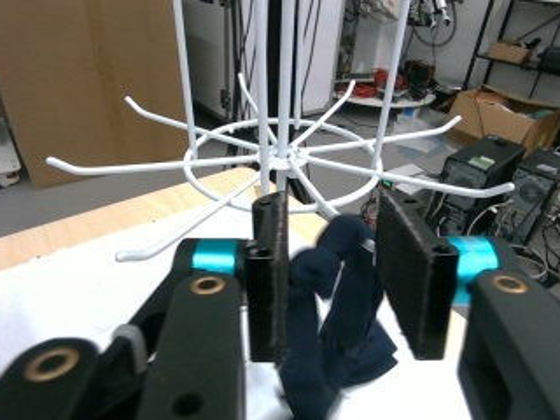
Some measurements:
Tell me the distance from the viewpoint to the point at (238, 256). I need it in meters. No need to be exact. The depth is 0.08 meters.
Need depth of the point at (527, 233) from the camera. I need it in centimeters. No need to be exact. It's about 145 centimeters away.
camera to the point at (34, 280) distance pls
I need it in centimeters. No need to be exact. Its depth is about 39 centimeters.
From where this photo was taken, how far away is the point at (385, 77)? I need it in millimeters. About 2686 millimeters from the camera.
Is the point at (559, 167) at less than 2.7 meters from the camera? Yes
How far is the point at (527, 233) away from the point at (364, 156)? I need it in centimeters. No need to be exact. It's about 99 centimeters.
